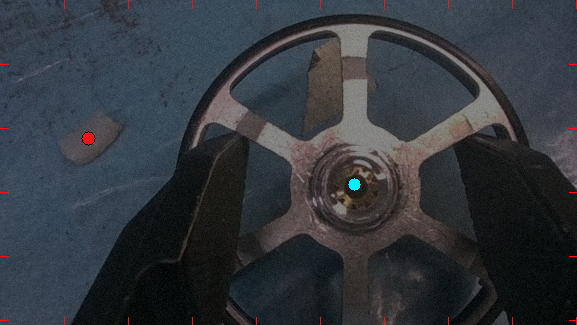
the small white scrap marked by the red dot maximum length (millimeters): 18
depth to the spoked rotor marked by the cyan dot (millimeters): 97
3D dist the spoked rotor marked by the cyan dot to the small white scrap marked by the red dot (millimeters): 86
